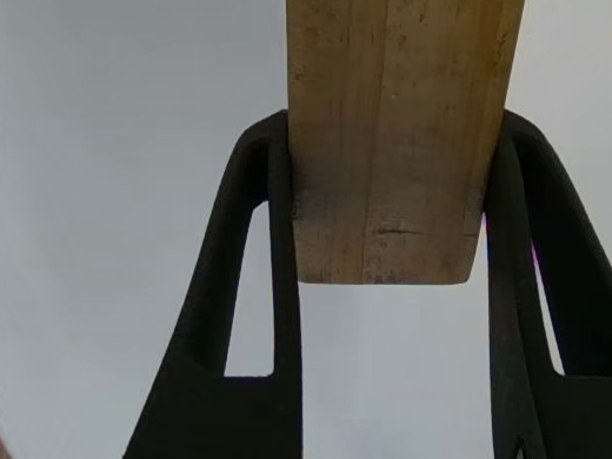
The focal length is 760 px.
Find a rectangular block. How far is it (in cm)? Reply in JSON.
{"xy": [401, 82], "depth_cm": 11.1}
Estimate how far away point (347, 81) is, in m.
0.111
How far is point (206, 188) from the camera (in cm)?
29.4
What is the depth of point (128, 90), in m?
0.273
